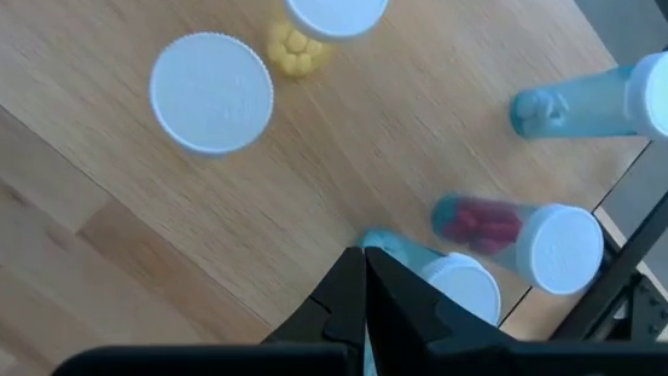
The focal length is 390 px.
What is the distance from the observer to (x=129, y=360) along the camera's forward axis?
0.035 m

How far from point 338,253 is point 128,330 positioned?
205 millimetres

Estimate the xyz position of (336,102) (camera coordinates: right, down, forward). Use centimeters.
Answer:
(0.1, -3.4, 15.7)

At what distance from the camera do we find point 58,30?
129 mm

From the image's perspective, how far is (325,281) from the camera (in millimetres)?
82

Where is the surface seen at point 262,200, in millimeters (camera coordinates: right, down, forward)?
(-27, 5, 151)

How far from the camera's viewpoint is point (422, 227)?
0.560 feet

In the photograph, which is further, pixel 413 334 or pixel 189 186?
pixel 189 186

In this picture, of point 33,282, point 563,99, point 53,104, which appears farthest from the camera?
point 33,282

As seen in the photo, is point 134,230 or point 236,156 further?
point 134,230

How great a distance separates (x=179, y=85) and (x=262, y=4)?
0.079 m

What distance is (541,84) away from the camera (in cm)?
17.9

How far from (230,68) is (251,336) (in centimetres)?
26.3

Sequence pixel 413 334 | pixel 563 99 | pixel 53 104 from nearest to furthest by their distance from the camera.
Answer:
1. pixel 413 334
2. pixel 53 104
3. pixel 563 99

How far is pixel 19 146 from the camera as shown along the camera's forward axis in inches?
9.89

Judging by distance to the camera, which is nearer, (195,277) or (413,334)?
(413,334)

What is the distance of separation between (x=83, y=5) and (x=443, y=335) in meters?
0.148

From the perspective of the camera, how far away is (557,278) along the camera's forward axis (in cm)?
11.3

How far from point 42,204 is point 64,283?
56 millimetres

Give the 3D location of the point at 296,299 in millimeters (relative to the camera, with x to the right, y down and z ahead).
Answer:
(-15, 45, 158)

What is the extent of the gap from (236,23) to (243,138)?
7.7 cm

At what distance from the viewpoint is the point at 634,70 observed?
0.121m

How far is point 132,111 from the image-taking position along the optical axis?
13.6 cm
